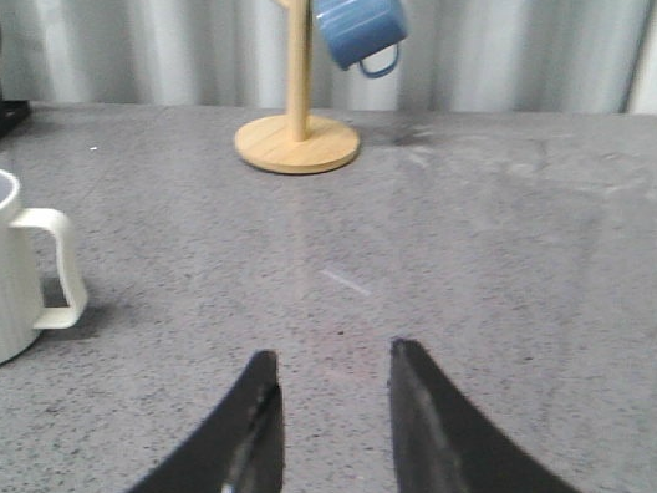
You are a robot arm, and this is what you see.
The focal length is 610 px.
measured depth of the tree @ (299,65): 22.5 in.
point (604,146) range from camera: 25.3 in.
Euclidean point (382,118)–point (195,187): 10.2 in.
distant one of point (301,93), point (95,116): Point (95,116).
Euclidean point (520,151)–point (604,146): 3.6 in.
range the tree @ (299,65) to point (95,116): 10.9 in.
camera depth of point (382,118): 28.0 in.
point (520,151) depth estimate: 24.9 in.
